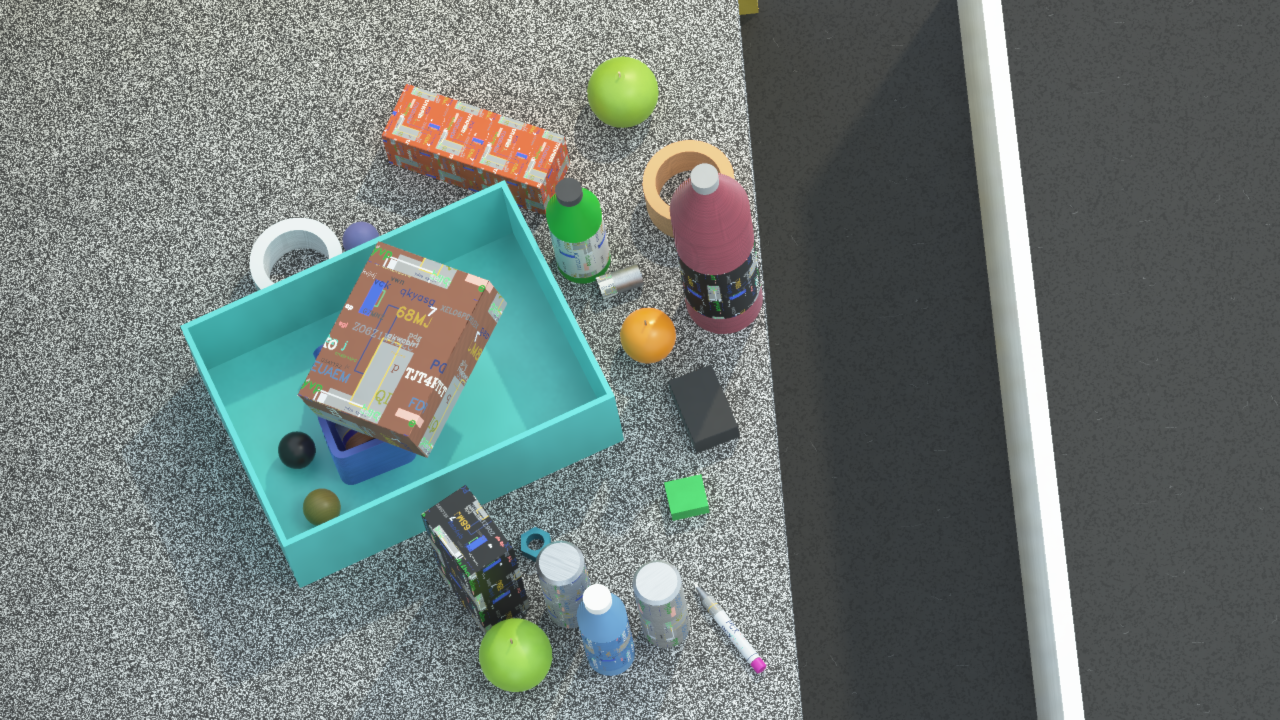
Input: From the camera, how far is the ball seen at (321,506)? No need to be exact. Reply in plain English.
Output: Somewhere near 5.4 m.
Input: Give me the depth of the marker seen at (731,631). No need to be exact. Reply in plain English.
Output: 5.4 m.
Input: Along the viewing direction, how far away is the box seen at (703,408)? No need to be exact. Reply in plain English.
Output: Looks like 5.5 m.
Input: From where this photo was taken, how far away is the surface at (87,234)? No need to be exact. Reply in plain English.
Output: Roughly 5.6 m from the viewpoint.
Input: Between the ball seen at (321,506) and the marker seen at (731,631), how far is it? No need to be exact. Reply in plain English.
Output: Best guess: 0.5 m.
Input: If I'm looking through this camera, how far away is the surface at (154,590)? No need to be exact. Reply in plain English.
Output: The depth is 5.5 m.
